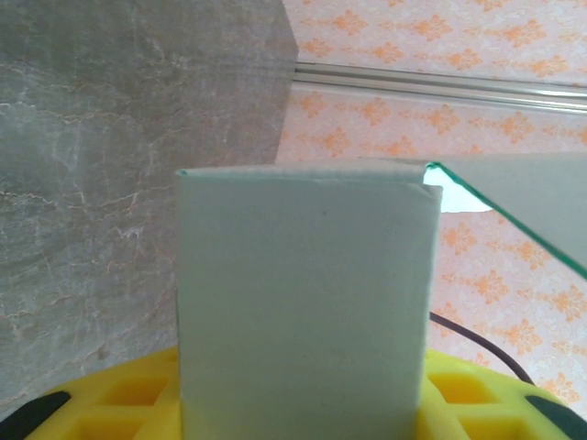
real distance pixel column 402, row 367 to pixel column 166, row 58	0.317 m
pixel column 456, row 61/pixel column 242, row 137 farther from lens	pixel column 456, row 61
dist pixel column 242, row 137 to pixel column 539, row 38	0.436 m
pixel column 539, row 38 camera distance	0.498 m
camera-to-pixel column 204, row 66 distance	0.360 m
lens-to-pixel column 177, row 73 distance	0.320 m
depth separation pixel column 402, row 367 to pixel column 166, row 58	0.246 m
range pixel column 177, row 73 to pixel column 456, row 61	0.487 m
